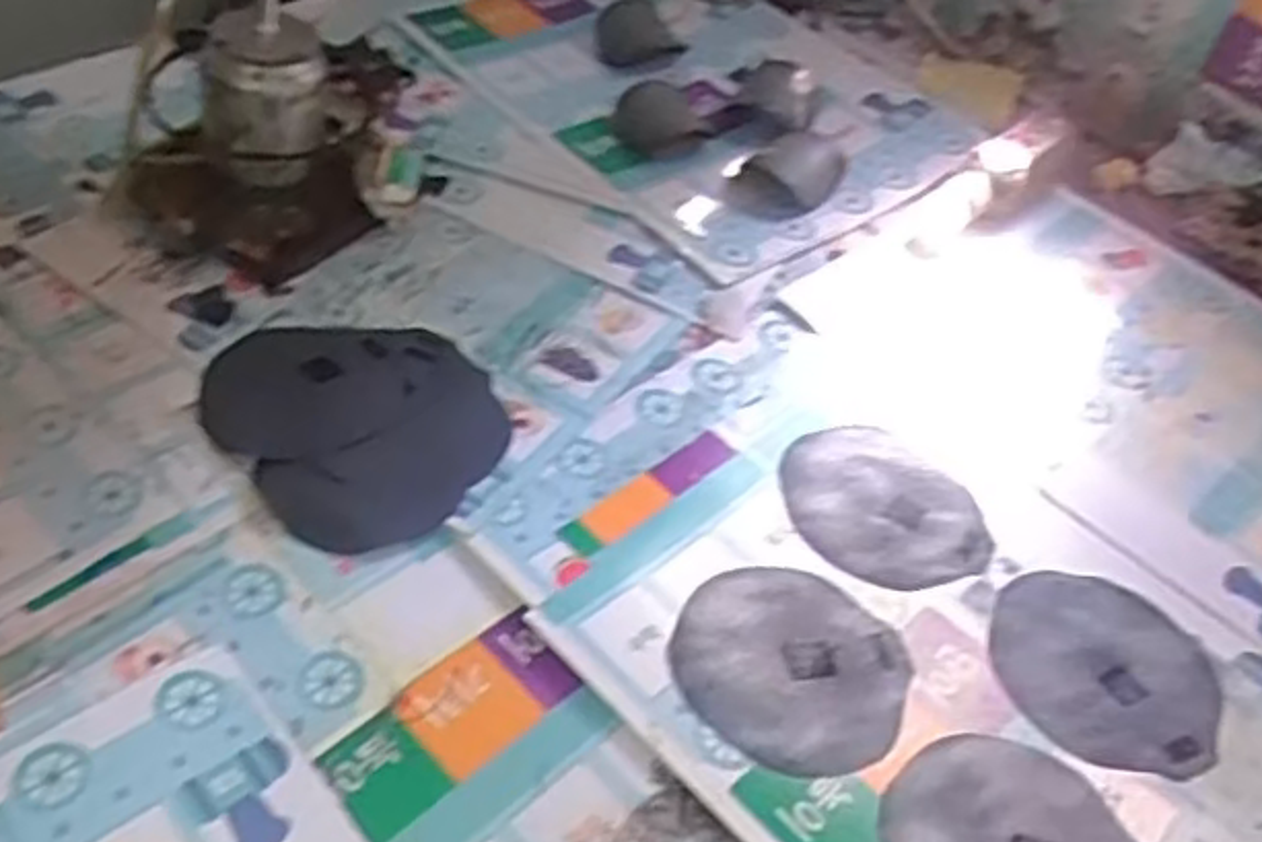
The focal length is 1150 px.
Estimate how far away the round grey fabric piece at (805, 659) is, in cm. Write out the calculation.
Edges: (668, 669), (912, 669)
Physical size ≈ 15.7 cm
Size in the image = 912 - 668 = 244 px
Distance from the camera = focal length × physical size / size in the image = 1150 × 15.7 / 244 = 74.0 cm
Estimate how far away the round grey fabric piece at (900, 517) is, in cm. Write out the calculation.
Edges: (795, 441), (979, 574)
Physical size ≈ 16.6 cm
Size in the image = √((979 - 795)² + (574 - 441)²) = 227 px
Distance from the camera = focal length × physical size / size in the image = 1150 × 16.6 / 227 = 84.1 cm
